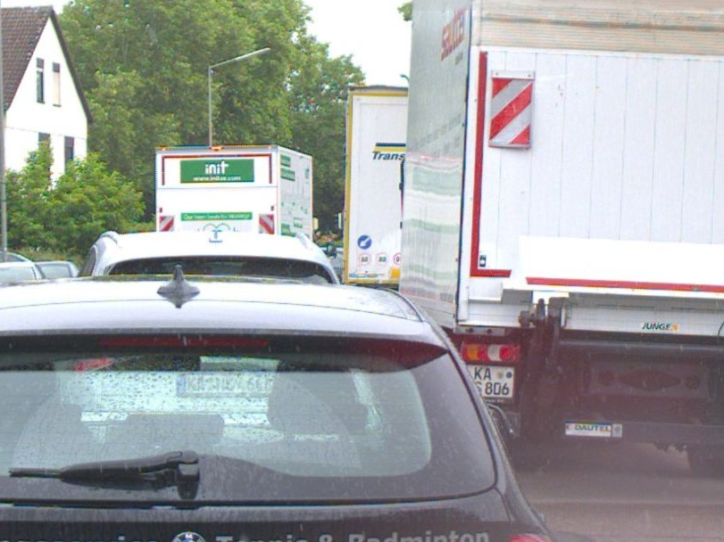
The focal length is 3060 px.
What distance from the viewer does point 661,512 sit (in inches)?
749

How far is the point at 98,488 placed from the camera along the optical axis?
6580mm

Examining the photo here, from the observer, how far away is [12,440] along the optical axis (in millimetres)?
6389

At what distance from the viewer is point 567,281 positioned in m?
19.0

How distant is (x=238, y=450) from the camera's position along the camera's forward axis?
20.3ft

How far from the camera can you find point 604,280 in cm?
1904

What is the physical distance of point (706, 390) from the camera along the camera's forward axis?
1951 centimetres

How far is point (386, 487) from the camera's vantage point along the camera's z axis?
656 centimetres

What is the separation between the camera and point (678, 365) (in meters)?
22.1
